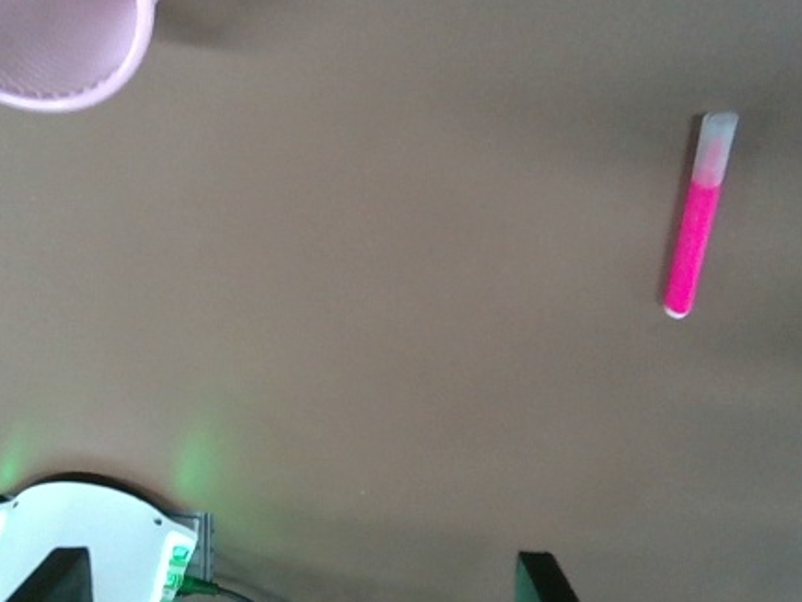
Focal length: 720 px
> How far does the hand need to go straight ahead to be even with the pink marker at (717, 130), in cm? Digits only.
19.6
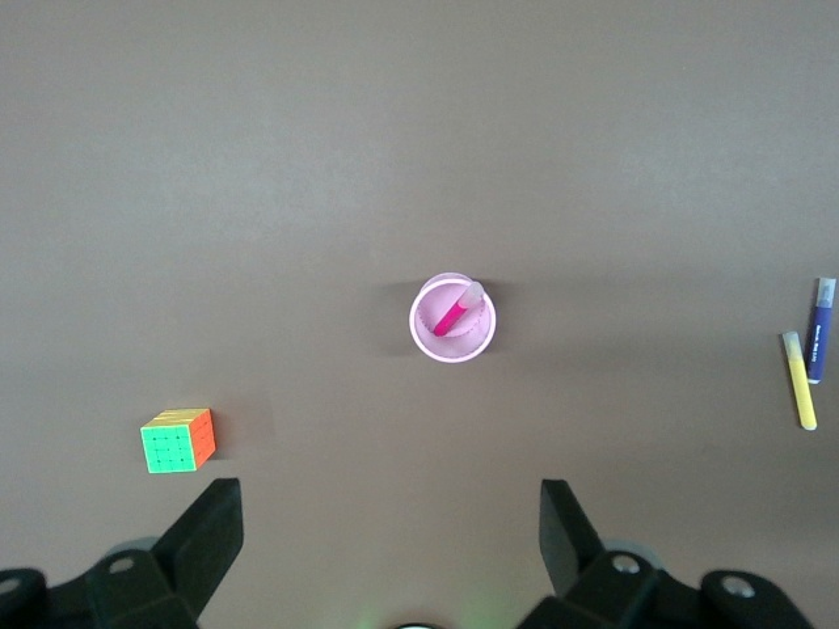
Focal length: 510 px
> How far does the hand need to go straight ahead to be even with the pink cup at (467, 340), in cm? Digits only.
43.6
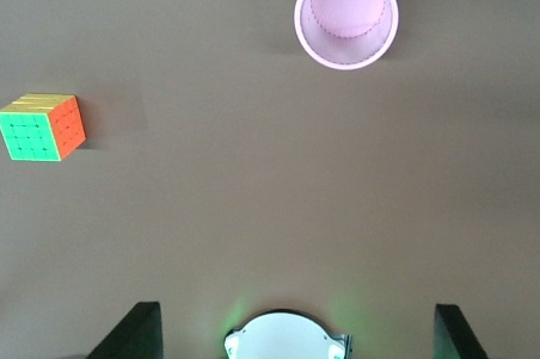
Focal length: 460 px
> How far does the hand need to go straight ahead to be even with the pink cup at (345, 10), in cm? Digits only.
34.2
